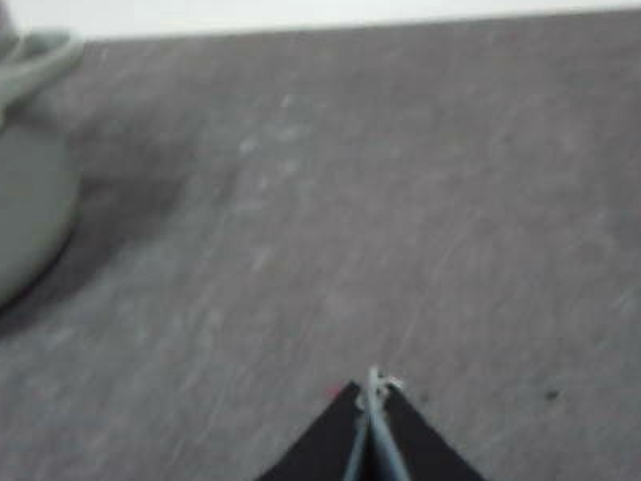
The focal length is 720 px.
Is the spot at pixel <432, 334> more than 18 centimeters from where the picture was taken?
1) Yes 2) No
1) Yes
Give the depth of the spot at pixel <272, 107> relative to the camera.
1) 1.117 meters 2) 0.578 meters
2) 0.578 meters
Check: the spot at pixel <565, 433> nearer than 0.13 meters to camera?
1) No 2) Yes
1) No
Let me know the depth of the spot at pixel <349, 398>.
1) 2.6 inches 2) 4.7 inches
2) 4.7 inches
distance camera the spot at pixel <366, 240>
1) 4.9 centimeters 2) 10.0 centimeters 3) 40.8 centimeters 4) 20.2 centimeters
3) 40.8 centimeters
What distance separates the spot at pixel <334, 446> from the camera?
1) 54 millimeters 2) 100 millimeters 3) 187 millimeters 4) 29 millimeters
2) 100 millimeters
